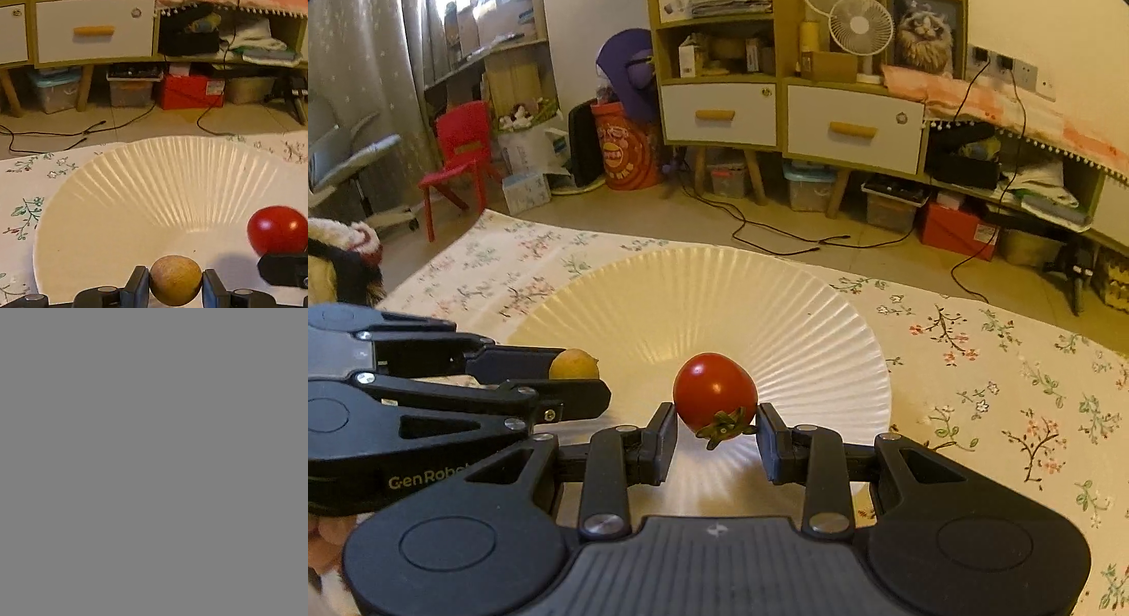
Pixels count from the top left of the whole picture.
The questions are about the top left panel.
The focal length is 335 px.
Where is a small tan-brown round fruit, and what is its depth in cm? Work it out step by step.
Location: (176, 280)
Endpoints: (176, 255), (176, 306)
Span in the image = 306 - 255 = 51 px
Actual span ≈ 2.3 cm
Depth = focal length × actual span / span in the image = 335 × 2.3 / 51 = 15.1 cm
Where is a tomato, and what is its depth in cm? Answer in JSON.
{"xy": [279, 230], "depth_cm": 17.1}
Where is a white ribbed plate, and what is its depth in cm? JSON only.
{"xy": [185, 180], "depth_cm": 25.6}
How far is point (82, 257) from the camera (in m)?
0.184
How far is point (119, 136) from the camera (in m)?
0.994
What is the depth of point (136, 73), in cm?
105.2
